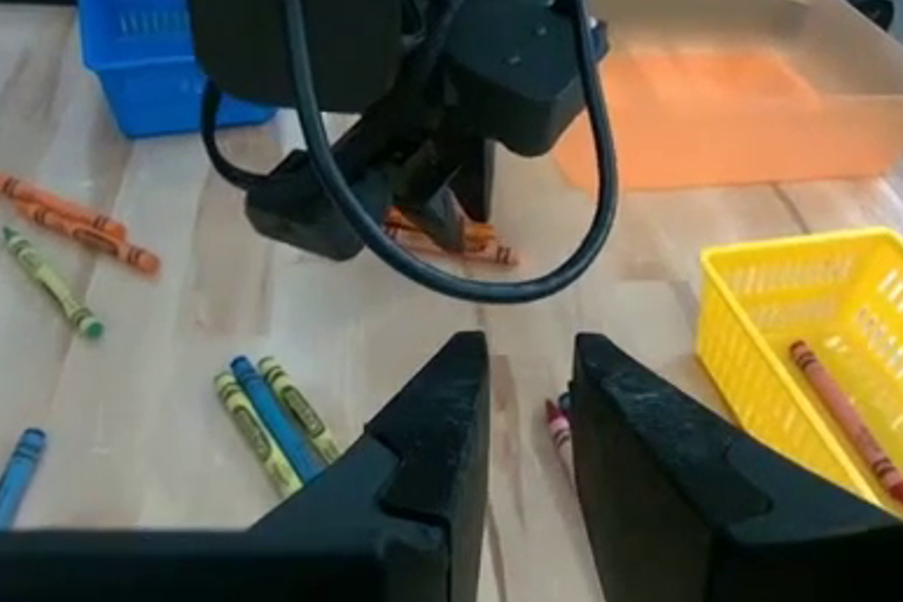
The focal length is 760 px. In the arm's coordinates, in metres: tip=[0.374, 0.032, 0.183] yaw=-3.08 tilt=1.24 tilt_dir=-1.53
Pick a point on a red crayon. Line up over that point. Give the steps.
Red crayon: at (806, 358)
Going straight down, the gripper lands: below the picture
Error right in the picture ~ 0.166 m
Error up in the picture ~ 0.178 m
Picture right, in the arm's axes = (cos(yaw), sin(yaw)) = (cos(-3.08), sin(-3.08)) = (-0.998, -0.062)
Picture up, in the arm's axes = (-sin(yaw), cos(yaw)) = (0.062, -0.998)
Move = error right * picture right + error up * picture up = 0.166 * (-0.998, -0.062) + 0.178 * (0.062, -0.998) = (-0.155, -0.188) m
New position = tip + move = (0.374, 0.032) + (-0.155, -0.188) = (0.219, -0.156) m
Length of the move = sqrt((-0.155)**2 + (-0.188)**2) = 0.244 m
Lined up before the move (within 0.02 m)? 0.244 >= 0.02, so no
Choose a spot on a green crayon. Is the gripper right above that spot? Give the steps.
Green crayon: at (26, 255)
Going straight down, the gripper lands: below the picture
Error right in the picture ~ -0.213 m
Error up in the picture ~ 0.207 m
Picture right, in the arm's axes = (cos(yaw), sin(yaw)) = (cos(-3.08), sin(-3.08)) = (-0.998, -0.062)
Picture up, in the arm's axes = (-sin(yaw), cos(yaw)) = (0.062, -0.998)
Move = error right * picture right + error up * picture up = -0.213 * (-0.998, -0.062) + 0.207 * (0.062, -0.998) = (0.225, -0.193) m
New position = tip + move = (0.374, 0.032) + (0.225, -0.193) = (0.599, -0.161) m
Length of the move = sqrt(0.225**2 + (-0.193)**2) = 0.296 m
Lined up (within 0.02 m)? 0.296 >= 0.02, so no
